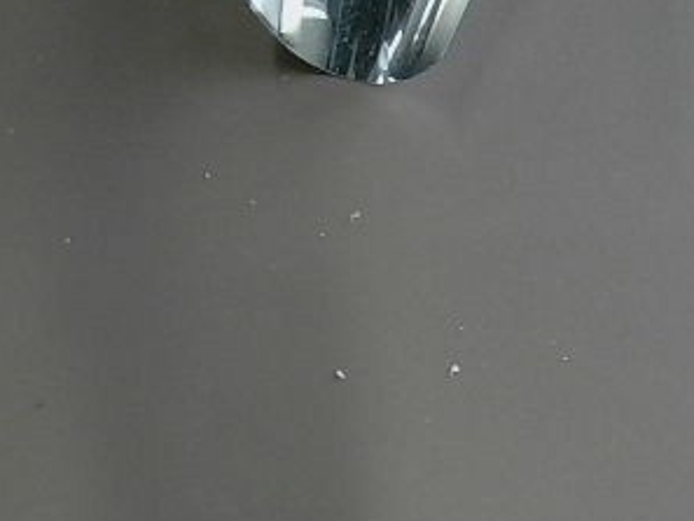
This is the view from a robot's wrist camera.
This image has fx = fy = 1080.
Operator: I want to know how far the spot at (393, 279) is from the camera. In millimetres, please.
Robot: I'd say 377mm.
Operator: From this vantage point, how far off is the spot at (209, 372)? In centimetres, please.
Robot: 38.9cm, roughly.
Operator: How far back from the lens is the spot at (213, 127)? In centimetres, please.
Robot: Estimated at 38.7cm.
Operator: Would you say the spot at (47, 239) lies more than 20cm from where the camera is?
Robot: yes
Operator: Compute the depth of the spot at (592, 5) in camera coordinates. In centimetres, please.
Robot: Roughly 36.4cm from the viewpoint.
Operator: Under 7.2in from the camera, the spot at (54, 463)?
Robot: no
